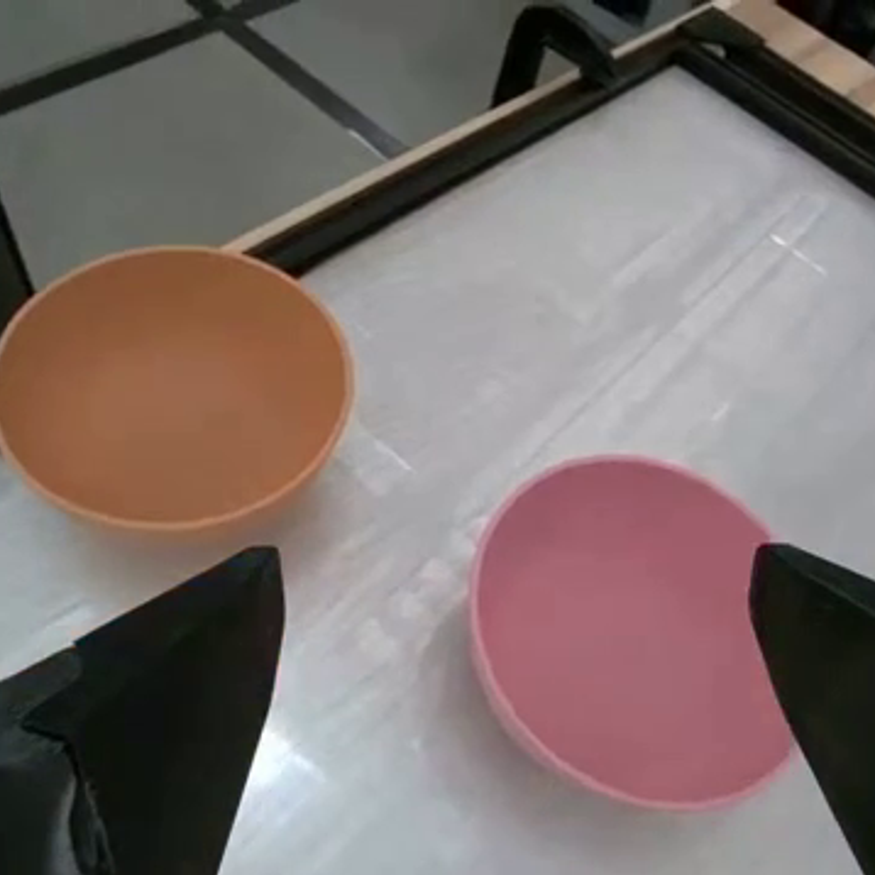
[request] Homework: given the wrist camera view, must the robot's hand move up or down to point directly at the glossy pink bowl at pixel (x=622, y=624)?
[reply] Down
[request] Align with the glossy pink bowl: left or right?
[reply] Right
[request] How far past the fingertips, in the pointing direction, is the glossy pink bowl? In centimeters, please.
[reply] 22.6 cm
